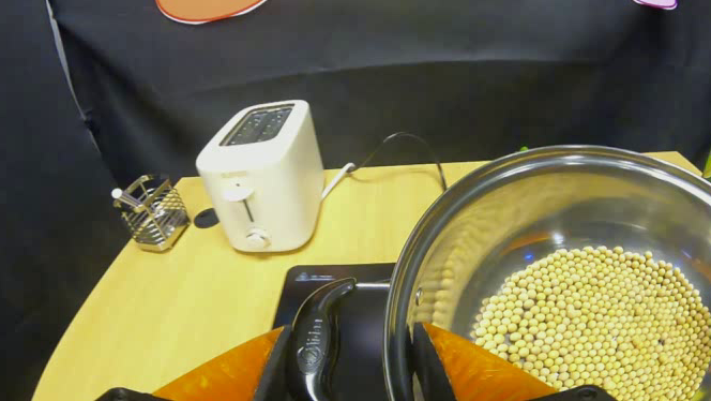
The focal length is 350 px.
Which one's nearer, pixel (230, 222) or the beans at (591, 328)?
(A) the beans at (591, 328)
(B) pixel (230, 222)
A
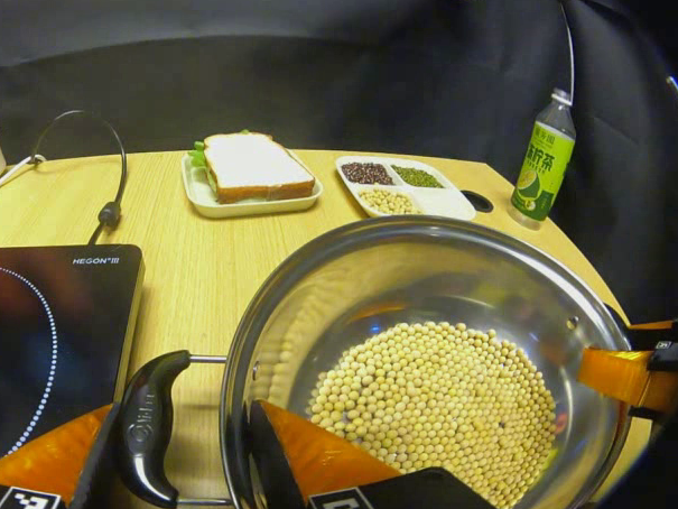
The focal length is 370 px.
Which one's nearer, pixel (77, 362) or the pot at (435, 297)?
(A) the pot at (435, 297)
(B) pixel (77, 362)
B
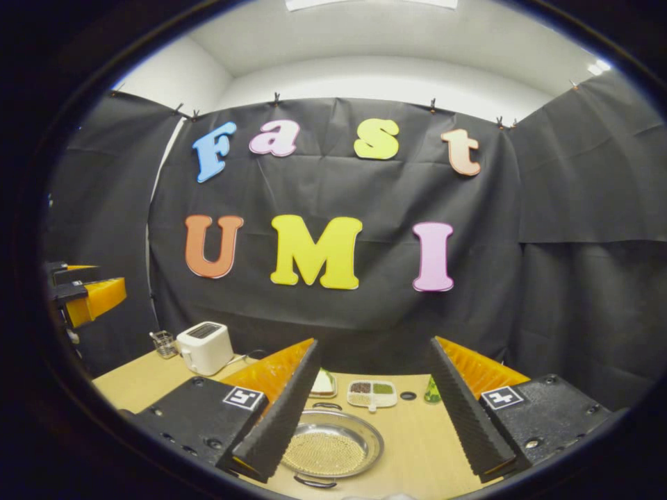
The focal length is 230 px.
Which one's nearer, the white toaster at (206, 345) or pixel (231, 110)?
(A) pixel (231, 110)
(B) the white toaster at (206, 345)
B
